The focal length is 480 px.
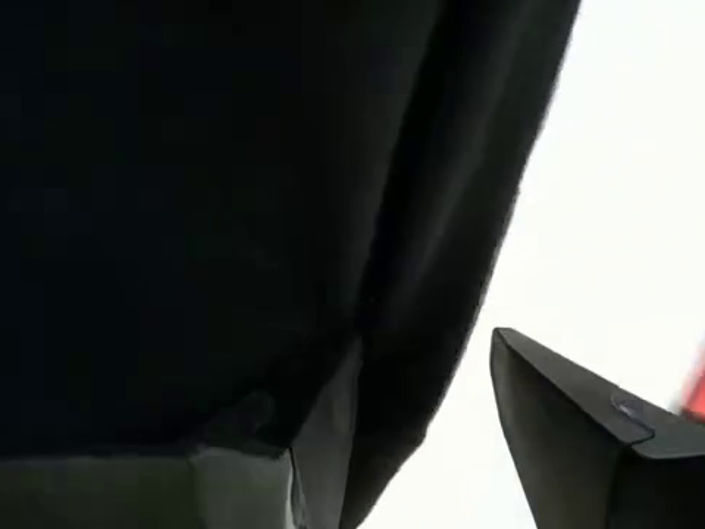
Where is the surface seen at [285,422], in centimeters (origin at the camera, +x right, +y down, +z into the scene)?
(-0.9, 2.1, 6.5)

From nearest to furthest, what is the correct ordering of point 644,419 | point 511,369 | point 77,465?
point 77,465, point 644,419, point 511,369

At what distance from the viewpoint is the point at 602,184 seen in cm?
14.5

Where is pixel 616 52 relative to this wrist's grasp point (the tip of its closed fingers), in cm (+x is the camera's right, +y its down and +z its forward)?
(5.5, -7.7, 1.5)

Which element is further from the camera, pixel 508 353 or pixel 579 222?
pixel 579 222

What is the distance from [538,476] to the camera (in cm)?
7.9

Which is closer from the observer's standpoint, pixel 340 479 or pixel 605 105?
pixel 340 479

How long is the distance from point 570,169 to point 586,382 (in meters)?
0.081

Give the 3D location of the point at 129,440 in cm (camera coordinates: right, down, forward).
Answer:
(-4.6, 3.6, 9.9)

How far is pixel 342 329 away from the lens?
0.347ft

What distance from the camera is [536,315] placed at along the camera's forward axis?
6.16 inches

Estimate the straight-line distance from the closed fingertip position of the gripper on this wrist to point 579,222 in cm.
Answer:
7.6

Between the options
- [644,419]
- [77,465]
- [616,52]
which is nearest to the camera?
[77,465]

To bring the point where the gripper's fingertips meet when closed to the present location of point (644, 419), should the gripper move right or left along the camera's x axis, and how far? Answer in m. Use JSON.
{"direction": "right", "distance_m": 0.024}

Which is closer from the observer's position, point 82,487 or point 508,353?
point 82,487

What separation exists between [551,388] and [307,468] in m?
0.039

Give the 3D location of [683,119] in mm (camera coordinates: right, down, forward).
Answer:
(109, -48, 150)

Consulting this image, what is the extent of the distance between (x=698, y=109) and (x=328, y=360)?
0.500 feet

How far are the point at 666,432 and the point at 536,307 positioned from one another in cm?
9.9

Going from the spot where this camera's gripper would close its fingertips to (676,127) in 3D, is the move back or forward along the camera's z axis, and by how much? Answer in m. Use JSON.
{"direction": "forward", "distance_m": 0.041}

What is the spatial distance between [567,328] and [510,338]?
8.6 cm

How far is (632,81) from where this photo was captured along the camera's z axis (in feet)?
0.432

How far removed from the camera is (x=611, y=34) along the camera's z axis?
12.0cm

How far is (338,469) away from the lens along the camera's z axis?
3.41 inches

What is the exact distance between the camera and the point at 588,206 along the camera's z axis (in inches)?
5.76

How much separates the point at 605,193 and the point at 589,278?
0.104 ft

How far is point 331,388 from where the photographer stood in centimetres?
7.8
